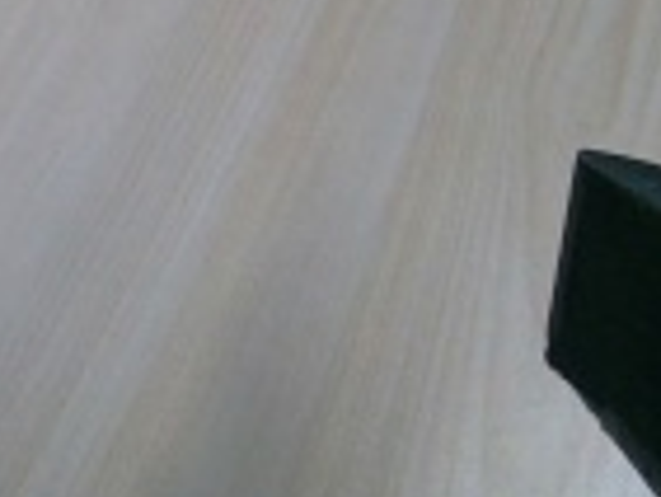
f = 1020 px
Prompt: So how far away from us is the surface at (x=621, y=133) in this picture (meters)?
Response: Around 0.236 meters.

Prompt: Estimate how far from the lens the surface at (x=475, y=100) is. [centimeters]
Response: Somewhere near 23.5 centimeters.

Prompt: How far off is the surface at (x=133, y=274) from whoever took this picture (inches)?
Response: Maybe 7.9 inches.

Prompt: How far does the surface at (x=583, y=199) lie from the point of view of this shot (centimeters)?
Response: Around 10.6 centimeters.

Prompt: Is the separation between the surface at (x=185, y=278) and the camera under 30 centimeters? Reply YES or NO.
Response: YES

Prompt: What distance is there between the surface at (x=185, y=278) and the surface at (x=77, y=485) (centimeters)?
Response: roughly 4.5 centimeters

